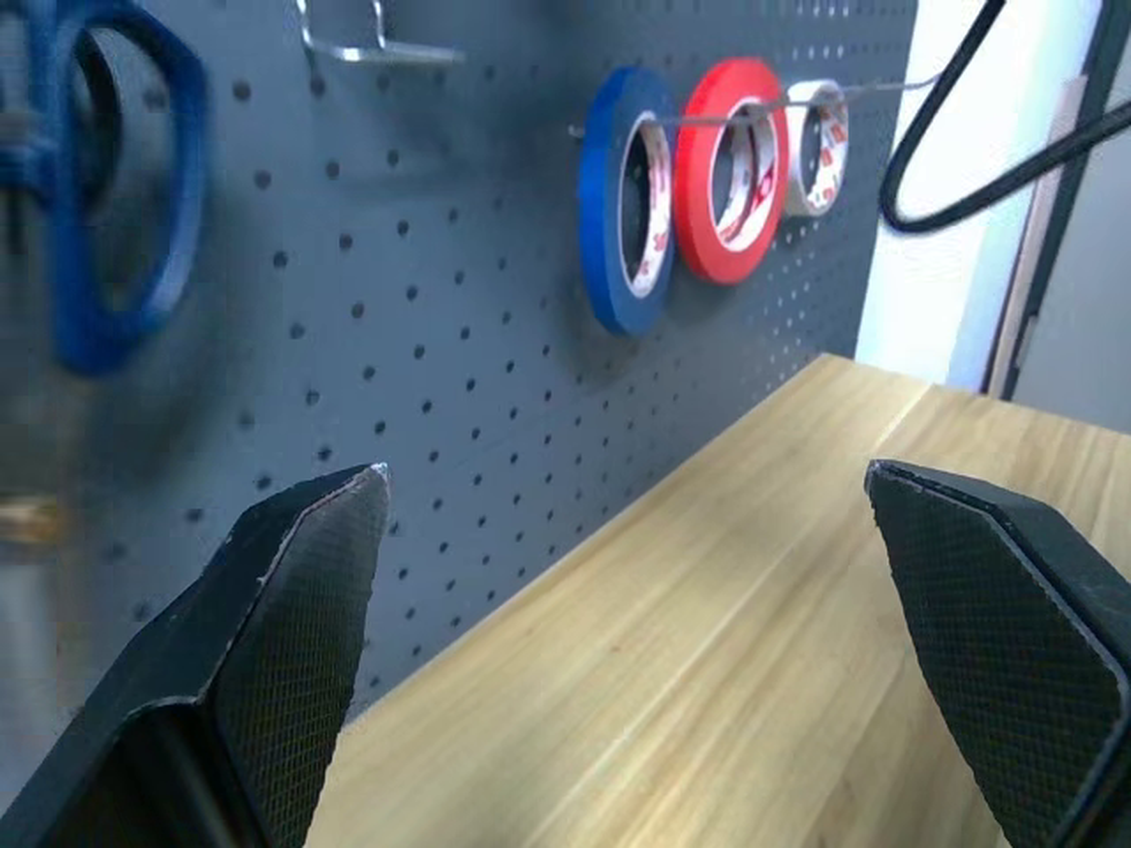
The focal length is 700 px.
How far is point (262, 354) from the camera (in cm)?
23.1
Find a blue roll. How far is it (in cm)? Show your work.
Position in the image: (633, 96)
Opposite edges: (624, 334), (628, 68)
Size in pixels = sqrt((628 - 624)**2 + (334 - 68)**2) = 266 px
Physical size ~ 11.8 cm
Depth = focal length * physical size / size in pixels = 700 * 11.8 / 266 = 31.1 cm
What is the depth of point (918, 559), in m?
0.09
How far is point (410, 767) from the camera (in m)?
0.28
